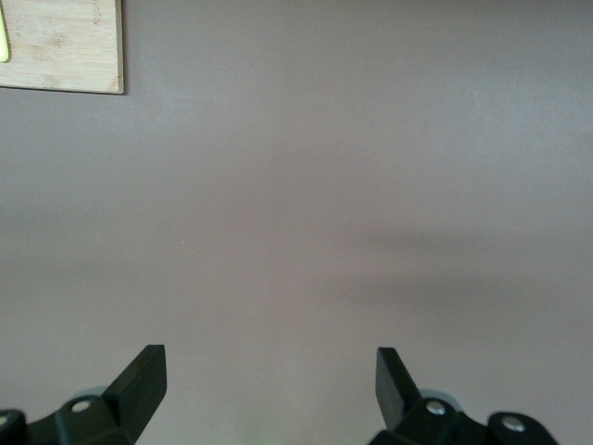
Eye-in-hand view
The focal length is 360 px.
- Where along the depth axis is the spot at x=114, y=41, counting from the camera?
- I'd say 50.0 cm.
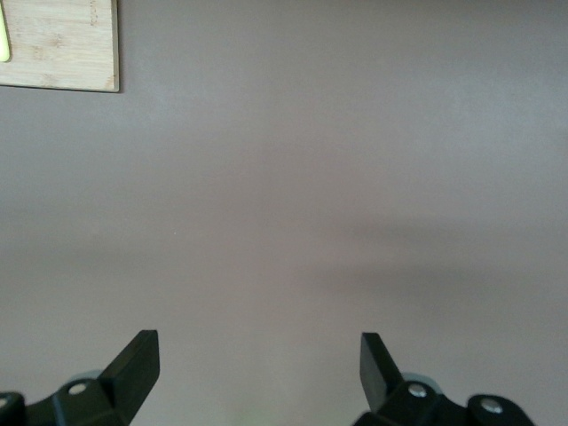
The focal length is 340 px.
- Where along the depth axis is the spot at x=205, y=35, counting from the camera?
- I'd say 51.5 cm.
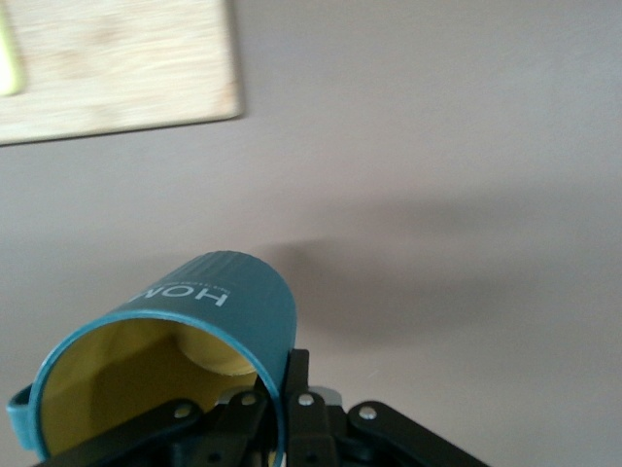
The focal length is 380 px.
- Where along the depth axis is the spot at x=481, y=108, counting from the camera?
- I'd say 27.7 cm.
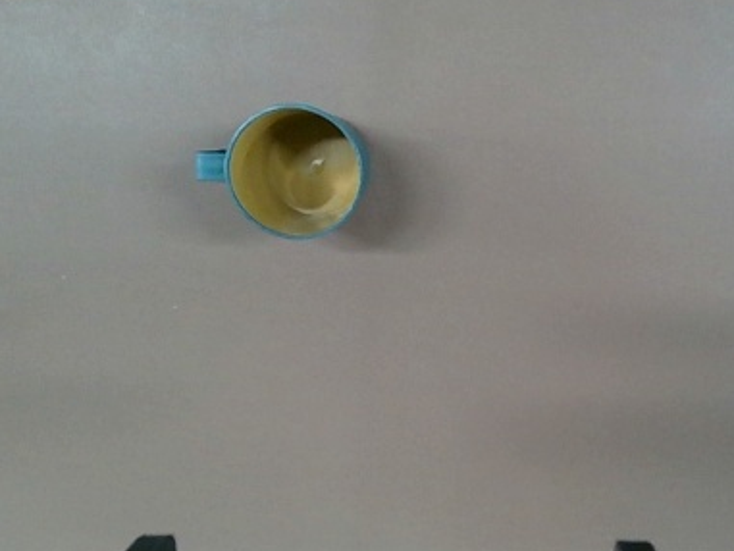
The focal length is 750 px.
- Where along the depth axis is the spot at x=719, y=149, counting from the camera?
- I'd say 52.4 cm.
